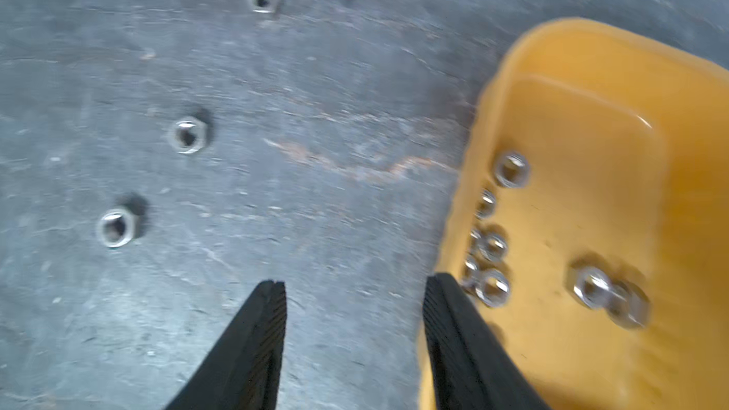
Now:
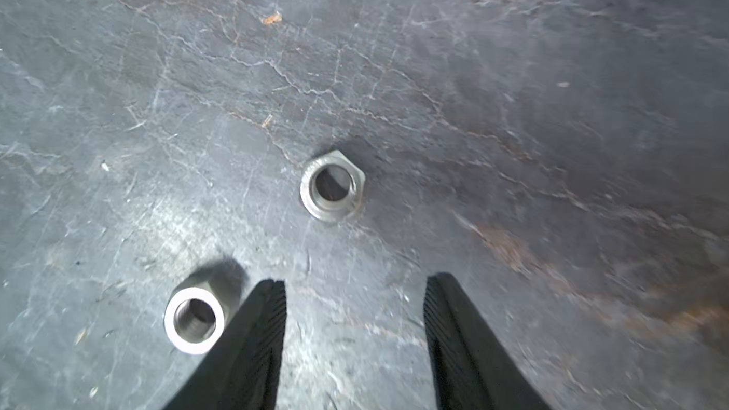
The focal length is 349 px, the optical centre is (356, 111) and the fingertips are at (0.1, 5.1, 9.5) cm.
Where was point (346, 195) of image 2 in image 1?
[195, 140]
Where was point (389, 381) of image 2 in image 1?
[241, 244]
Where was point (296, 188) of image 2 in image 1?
[169, 144]
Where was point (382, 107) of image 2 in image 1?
[215, 90]
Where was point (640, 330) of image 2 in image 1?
[375, 179]
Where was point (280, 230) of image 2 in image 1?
[165, 171]
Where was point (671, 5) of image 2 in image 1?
[358, 8]
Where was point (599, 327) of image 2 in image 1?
[353, 183]
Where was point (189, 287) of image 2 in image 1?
[110, 210]
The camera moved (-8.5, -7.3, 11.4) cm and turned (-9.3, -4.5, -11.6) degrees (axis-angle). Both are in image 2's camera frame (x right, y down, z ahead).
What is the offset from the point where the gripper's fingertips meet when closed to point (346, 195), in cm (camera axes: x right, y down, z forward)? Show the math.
Same point in image 1: (195, 140)
Lens distortion: small
Without the rotation = (195, 140) rotated by (9.3, 4.5, 11.6) degrees = (229, 54)
Shift in y = 54 - 195 = -141 px
Pixels from centre = 54 - 111 = -57 px
Depth = (focal length * move down - pixels from centre * move ahead) / shift = (349 * (-7.3) - (-57) * 11.4) / (-141) = (-2547.7 - (-649.8)) / (-141) = -1897.9 / (-141) = 13.5 cm
Right of the camera ~ -0.4 cm
Down from the camera ~ 3.0 cm
From the fingertips = (right, down, depth) - fingertips = (-0.4, 3.0, 13.5) - (0.1, 5.1, 9.5) = (-0.5, -2.1, 4.0) cm
Between the fingers? no
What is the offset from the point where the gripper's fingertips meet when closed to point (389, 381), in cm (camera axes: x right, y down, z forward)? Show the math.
Same point in image 1: (241, 244)
Lens distortion: small
Without the rotation = (241, 244) rotated by (9.3, 4.5, 11.6) degrees = (257, 159)
Shift in y = 159 - 381 = -222 px
Pixels from centre = 159 - 111 = 48 px
Depth = (focal length * move down - pixels from centre * move ahead) / shift = (349 * (-7.3) - 48 * 11.4) / (-222) = (-2547.7 - 547.2) / (-222) = -3094.9 / (-222) = 13.9 cm
Right of the camera ~ 1.3 cm
Down from the camera ~ 10.0 cm
From the fingertips = (right, down, depth) - fingertips = (1.3, 10.0, 13.9) - (0.1, 5.1, 9.5) = (1.2, 4.9, 4.4) cm
Between the fingers? no
